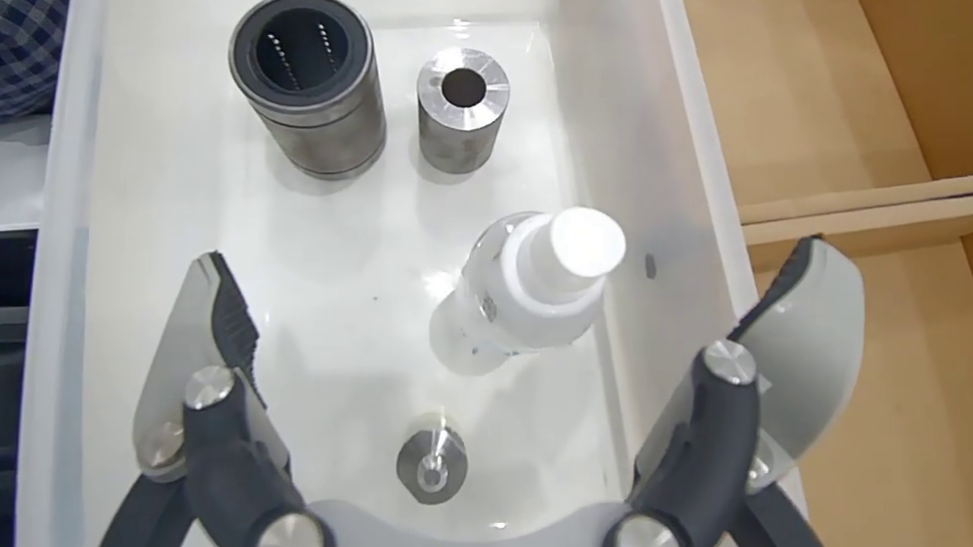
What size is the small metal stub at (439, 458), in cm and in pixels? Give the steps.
Real size: about 2.4 cm
Endpoints: (407, 488), (461, 439)
Size in the image = sqrt((461 - 407)^2 + (488 - 439)^2) = 73 px
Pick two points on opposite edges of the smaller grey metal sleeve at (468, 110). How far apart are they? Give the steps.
Real size: about 3.5 cm
Endpoints: (417, 110), (505, 110)
Size in the image = 505 - 417 = 88 px
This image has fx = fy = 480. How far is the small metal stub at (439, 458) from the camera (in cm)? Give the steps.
Distance from the camera = focal length * real size / size in the image = 480 * 2.4 / 73 = 15.8 cm
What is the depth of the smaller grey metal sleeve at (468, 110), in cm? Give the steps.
Distance from the camera = focal length * real size / size in the image = 480 * 3.5 / 88 = 19.1 cm
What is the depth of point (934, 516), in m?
0.216
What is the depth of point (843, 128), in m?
0.267
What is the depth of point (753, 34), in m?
0.279
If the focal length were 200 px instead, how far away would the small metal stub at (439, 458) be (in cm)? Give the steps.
Distance from the camera = focal length * real size / size in the image = 200 * 2.4 / 73 = 6.6 cm
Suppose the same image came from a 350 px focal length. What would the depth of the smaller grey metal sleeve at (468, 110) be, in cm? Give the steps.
Distance from the camera = focal length * real size / size in the image = 350 * 3.5 / 88 = 13.9 cm
